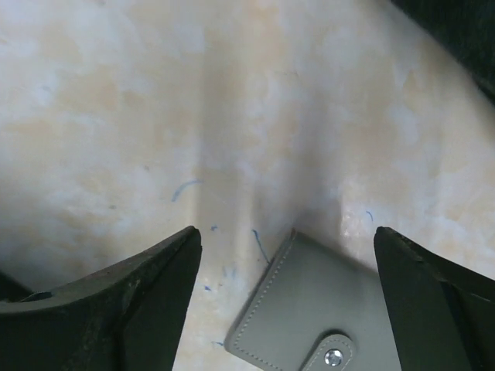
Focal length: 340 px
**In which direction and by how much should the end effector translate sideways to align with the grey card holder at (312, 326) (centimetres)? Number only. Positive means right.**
1.2

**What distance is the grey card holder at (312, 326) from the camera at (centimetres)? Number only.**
18.0

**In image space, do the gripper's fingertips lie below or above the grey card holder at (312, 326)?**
above

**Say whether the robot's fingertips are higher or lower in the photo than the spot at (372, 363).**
higher

